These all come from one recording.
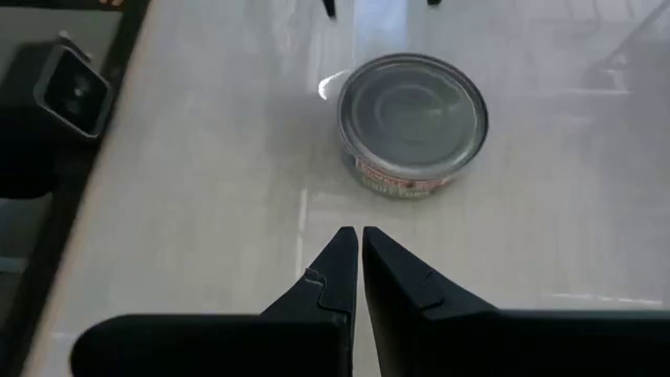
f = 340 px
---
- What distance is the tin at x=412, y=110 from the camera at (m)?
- About 0.196 m
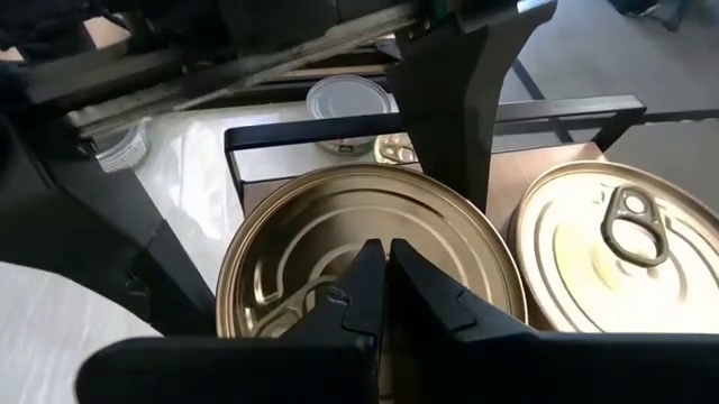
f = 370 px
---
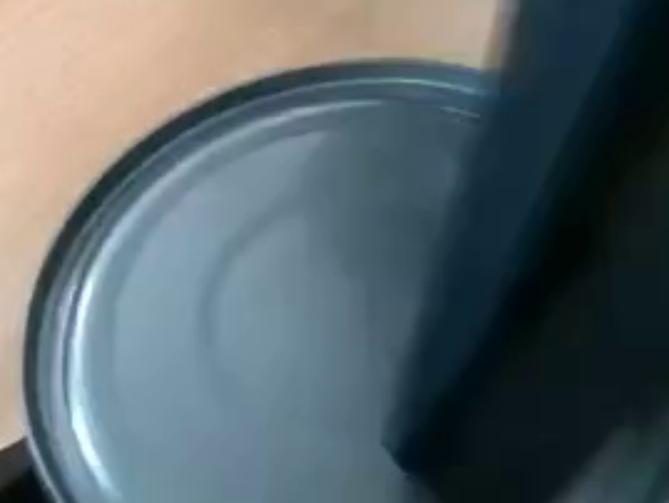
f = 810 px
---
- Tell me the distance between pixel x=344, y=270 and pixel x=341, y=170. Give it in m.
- About 0.015 m
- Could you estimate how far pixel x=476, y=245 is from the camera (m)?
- About 0.083 m
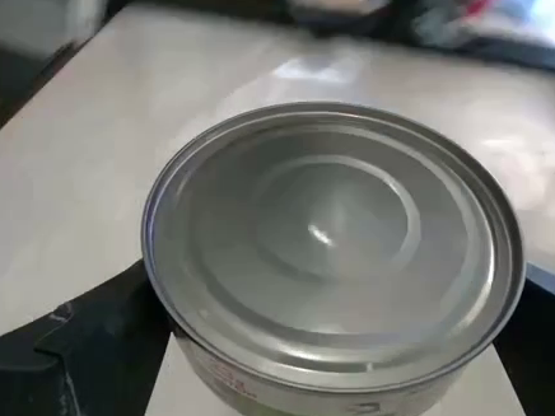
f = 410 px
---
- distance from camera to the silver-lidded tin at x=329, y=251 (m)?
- About 0.091 m
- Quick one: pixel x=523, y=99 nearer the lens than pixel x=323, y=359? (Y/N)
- N
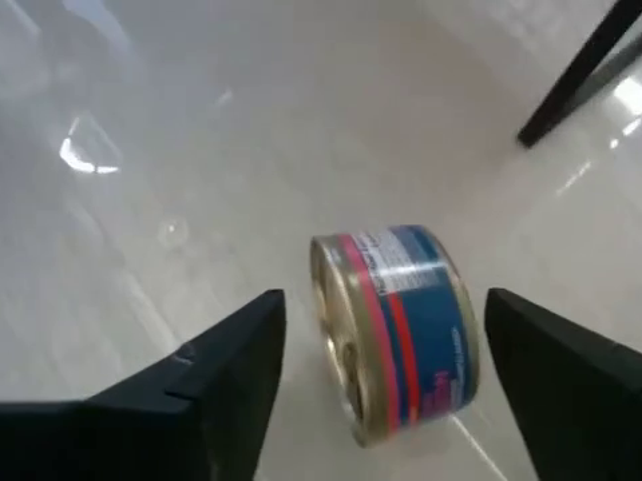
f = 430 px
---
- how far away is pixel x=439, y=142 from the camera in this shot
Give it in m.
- About 0.259 m
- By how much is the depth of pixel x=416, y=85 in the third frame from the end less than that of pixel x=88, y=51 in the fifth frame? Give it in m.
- 0.175 m
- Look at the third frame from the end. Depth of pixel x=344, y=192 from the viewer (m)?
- About 0.102 m
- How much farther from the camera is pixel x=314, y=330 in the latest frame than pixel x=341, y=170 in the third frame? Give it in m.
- 0.123 m
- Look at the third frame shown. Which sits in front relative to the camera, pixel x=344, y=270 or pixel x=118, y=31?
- Pixel x=344, y=270
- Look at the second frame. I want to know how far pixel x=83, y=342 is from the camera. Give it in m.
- About 0.237 m
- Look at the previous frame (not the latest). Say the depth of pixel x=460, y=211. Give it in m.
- About 0.095 m
